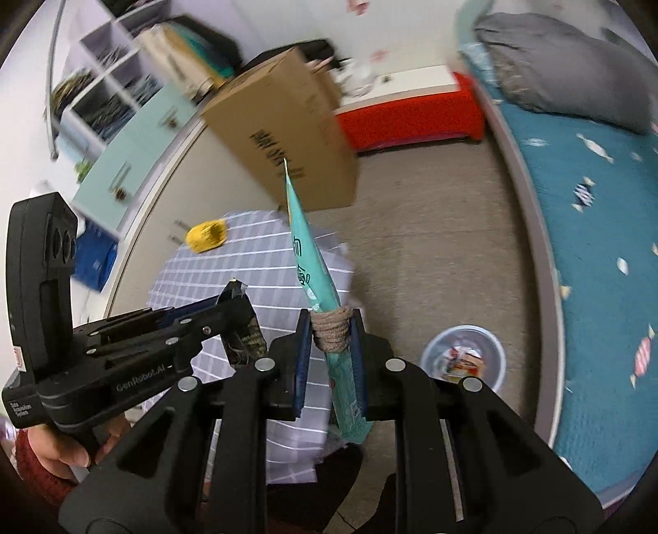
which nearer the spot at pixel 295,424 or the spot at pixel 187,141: The spot at pixel 295,424
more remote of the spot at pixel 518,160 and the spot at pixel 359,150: The spot at pixel 359,150
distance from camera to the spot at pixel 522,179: 63.2 centimeters
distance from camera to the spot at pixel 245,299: 15.9 centimeters
